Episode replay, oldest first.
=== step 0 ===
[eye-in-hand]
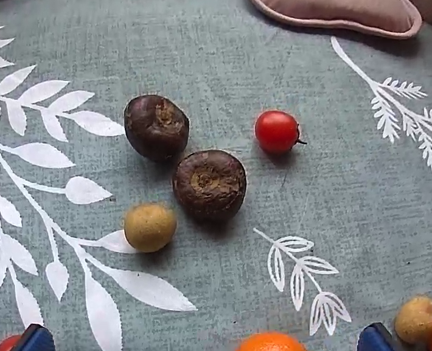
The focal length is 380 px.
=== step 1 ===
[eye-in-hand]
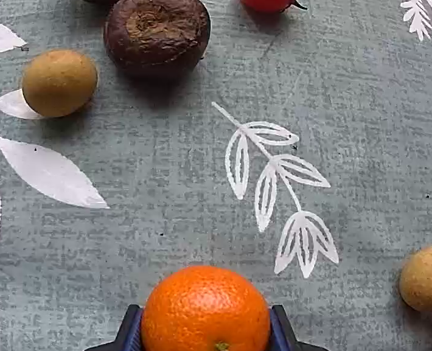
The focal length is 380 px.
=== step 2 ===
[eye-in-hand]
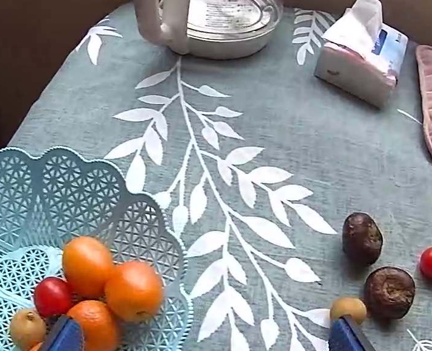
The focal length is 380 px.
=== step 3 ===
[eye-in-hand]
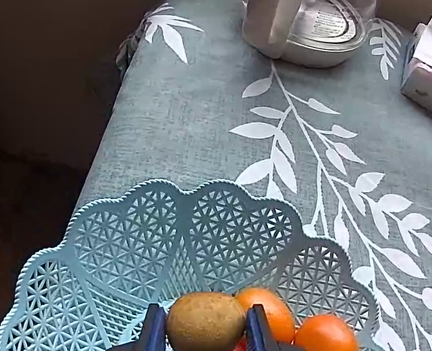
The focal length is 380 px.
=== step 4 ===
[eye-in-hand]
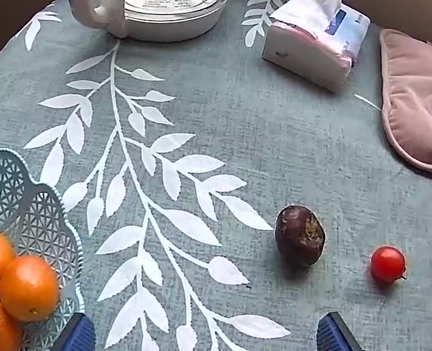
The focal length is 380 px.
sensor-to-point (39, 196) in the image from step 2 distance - 27 cm.
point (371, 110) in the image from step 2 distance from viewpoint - 40 cm.
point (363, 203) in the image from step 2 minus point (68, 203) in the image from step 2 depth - 5 cm.
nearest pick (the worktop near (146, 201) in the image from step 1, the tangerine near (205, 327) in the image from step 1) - The tangerine.
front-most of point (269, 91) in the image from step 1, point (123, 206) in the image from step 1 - Point (123, 206) in the image from step 1.
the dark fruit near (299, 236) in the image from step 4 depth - 25 cm.
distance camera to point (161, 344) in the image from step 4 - 22 cm.
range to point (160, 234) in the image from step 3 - 22 cm.
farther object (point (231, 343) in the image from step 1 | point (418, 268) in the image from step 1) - Point (418, 268) in the image from step 1.
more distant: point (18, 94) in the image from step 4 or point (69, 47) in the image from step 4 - Point (69, 47) in the image from step 4.
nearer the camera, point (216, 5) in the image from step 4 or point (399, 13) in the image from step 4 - Point (216, 5) in the image from step 4.
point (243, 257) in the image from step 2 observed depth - 28 cm.
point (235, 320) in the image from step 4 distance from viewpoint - 23 cm.
